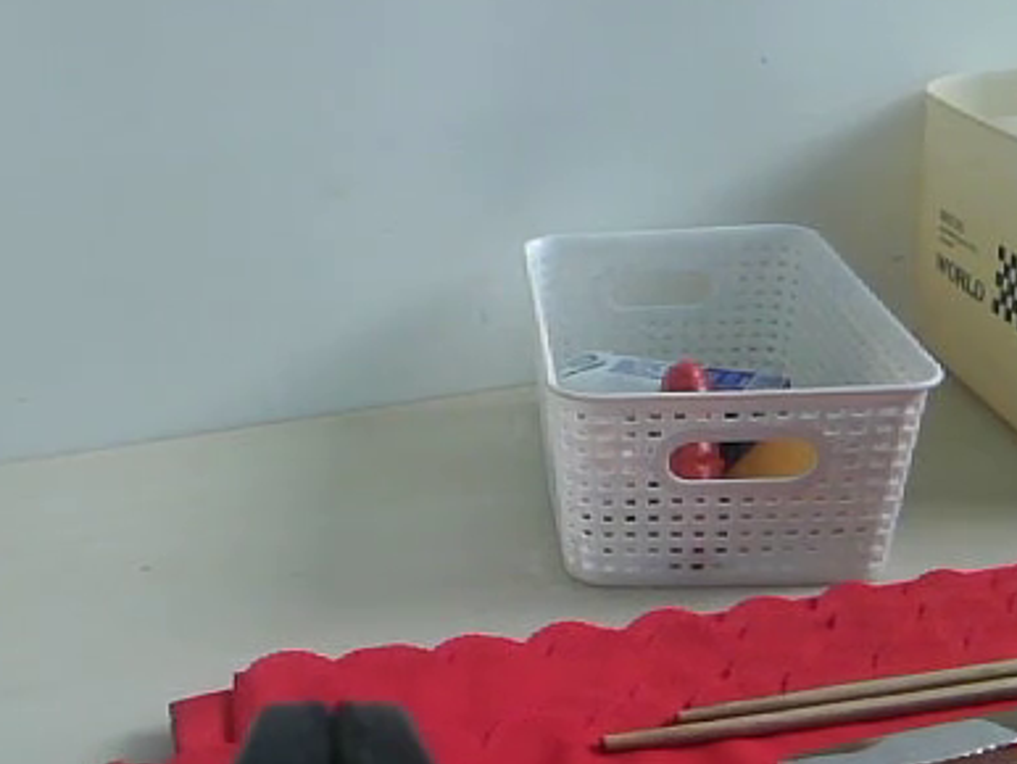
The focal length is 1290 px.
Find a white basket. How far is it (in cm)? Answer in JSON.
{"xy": [760, 299], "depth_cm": 72.0}
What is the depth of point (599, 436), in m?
0.52
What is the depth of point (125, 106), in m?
0.65
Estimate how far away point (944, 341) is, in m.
0.77
